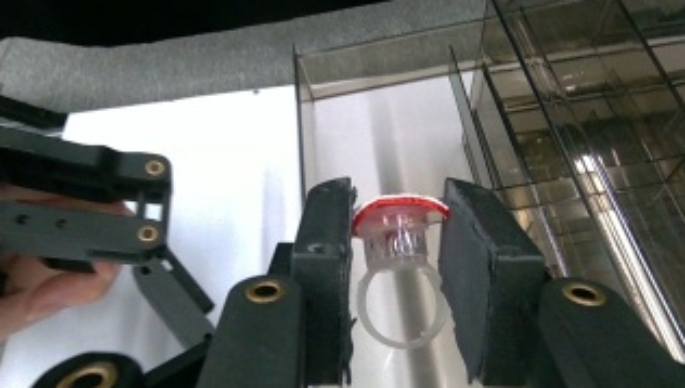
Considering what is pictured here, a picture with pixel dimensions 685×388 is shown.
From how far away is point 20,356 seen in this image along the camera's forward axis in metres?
0.245

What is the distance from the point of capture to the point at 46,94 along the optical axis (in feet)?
4.044

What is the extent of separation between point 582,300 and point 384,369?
0.168 metres

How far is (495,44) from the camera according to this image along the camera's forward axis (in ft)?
0.649

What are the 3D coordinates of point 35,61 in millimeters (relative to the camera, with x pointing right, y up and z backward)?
(-847, 366, -1298)

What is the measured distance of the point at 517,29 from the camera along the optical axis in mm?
189

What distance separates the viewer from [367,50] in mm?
200

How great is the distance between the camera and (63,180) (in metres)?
0.156

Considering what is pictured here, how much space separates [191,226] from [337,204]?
199 millimetres

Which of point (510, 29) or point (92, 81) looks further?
point (92, 81)

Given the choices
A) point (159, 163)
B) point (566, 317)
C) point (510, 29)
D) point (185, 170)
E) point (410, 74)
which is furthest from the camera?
point (185, 170)

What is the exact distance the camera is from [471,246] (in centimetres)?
8.1

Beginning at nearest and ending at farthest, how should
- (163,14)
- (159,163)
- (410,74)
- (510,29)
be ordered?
(159,163) → (510,29) → (410,74) → (163,14)

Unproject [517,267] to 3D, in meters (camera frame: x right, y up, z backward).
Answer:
(0.027, -0.011, -0.072)

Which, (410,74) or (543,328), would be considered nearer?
(543,328)

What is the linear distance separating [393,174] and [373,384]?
11.4 centimetres

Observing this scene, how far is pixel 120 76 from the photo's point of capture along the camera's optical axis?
1191 millimetres

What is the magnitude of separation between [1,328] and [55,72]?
1.320m

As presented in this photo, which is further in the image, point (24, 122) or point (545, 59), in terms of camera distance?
point (24, 122)

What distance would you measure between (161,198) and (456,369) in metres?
0.149

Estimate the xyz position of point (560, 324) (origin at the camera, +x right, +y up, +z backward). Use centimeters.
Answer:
(2.9, -1.7, -6.3)

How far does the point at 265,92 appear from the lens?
0.311m

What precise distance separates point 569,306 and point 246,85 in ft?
3.583
